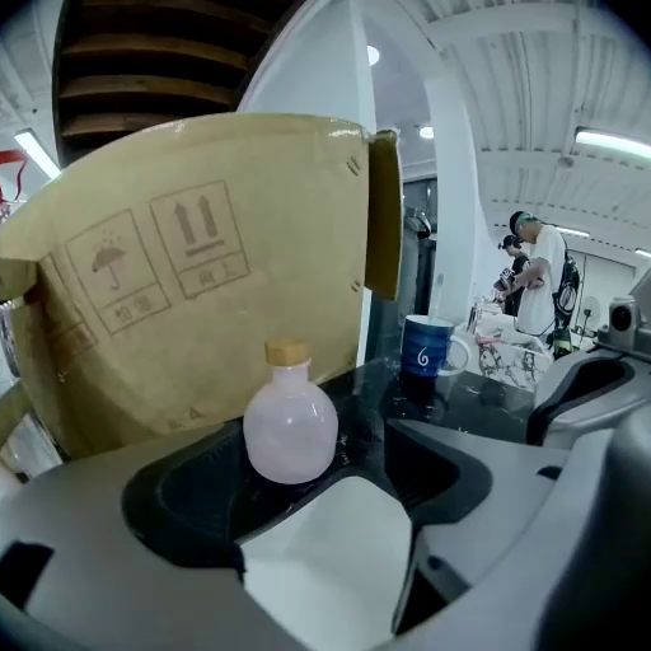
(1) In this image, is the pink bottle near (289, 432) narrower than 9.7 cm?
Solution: yep
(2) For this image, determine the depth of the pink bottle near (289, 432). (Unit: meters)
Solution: 0.118 m
